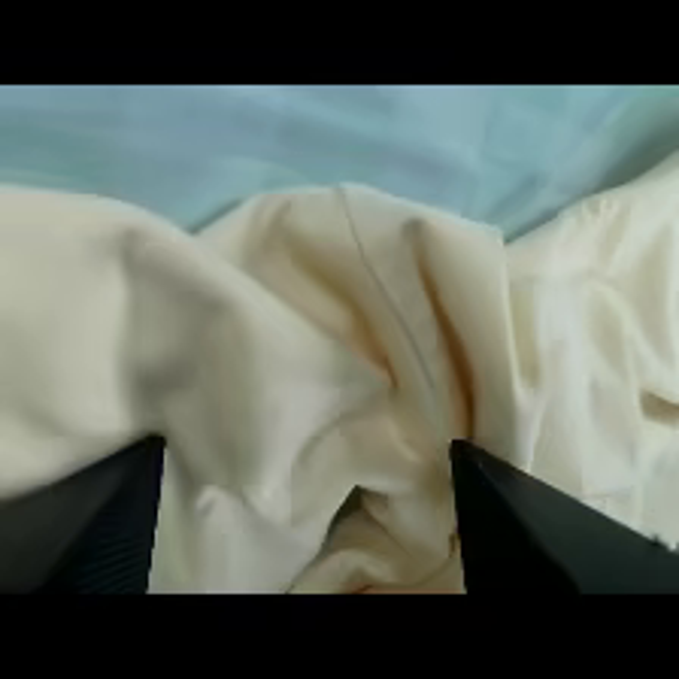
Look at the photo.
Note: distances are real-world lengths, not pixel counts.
> Tell me the distance between the spot at pixel (325, 153) and the spot at pixel (174, 137). Round it. Tell me briefly.
Just about 2 inches.
> Tell me the distance between the spot at pixel (98, 177) and the spot at pixel (304, 140). Round it. Tell me briefly.
Just about 2 inches.
> Tell me the distance between the spot at pixel (516, 134) and the spot at pixel (262, 159). Round it. Tell me briefly.
Just about 4 inches.
> How far off is the spot at pixel (174, 137) from whoever took this picture? Round it. Tell me briefly.
Somewhere near 6 inches.
> Does the spot at pixel (516, 134) appear deeper in the image than the spot at pixel (304, 140)?
yes
> Is it the spot at pixel (98, 177) or the spot at pixel (325, 153) that's farther from the camera? Tell me briefly.
Looks like the spot at pixel (325, 153).
> How far into the scene is the spot at pixel (262, 159), counting from the camera? Round it. Tell me briefly.
It's 7 inches away.
